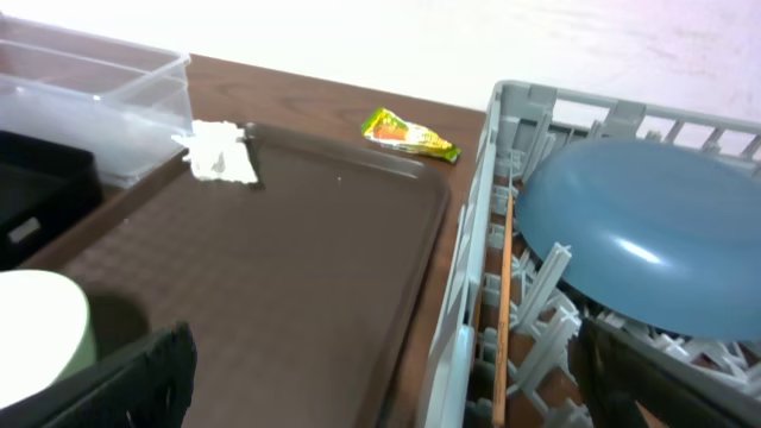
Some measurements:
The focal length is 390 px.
Compute the distance along the gripper's forward axis from the finger tips to the large blue bowl at (651, 208). Measure in m. Round it. -> 0.17 m.
Does the large blue bowl at (651, 208) appear on the left or right relative to the tool tip? -> Right.
How far in front of the end effector tip, along its axis, is the chopstick at (503, 328)? Measure in m. Round it. -> 0.14 m.
How far sideways must you move the gripper to be aligned with the chopstick at (503, 328)? Measure in m. Round it. -> Right 0.09 m.
